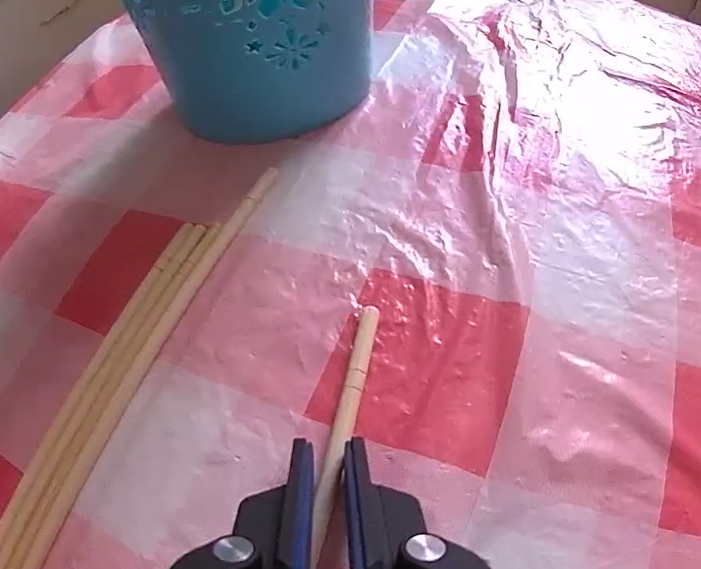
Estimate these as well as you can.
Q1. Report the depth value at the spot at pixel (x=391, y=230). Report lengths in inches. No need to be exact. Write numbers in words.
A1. seven inches

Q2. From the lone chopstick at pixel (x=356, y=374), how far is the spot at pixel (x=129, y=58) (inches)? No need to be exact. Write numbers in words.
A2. eleven inches

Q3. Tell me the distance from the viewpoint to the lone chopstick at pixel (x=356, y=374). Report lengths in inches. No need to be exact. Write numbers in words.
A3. six inches

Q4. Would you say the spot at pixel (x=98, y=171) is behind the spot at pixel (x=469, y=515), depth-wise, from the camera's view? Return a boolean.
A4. true

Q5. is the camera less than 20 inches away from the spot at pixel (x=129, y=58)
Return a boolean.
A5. true

